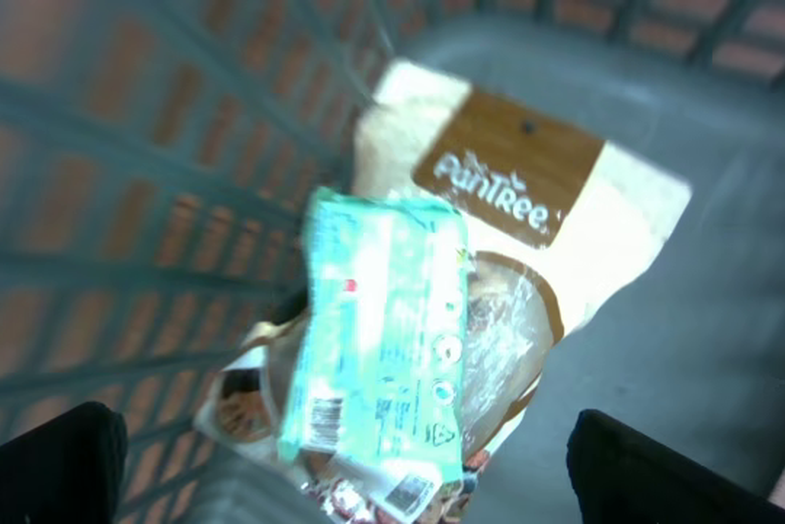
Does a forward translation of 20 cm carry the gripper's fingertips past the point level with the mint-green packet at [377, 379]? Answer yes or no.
yes
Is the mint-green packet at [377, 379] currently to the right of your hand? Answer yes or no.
yes
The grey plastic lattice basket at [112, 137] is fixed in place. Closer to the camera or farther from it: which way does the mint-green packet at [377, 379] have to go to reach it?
closer
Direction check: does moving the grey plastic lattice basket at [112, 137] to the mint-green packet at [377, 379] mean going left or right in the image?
right
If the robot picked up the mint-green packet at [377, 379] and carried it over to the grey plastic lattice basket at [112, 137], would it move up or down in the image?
up
